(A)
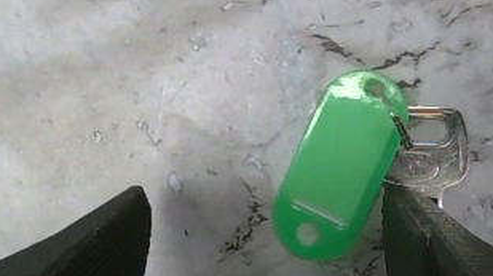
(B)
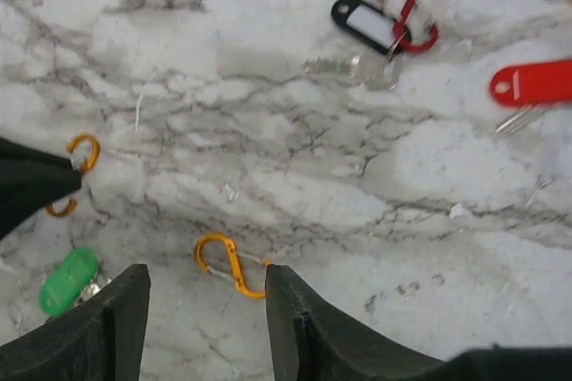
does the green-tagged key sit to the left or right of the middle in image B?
Left
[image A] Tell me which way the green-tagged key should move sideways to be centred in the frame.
Left
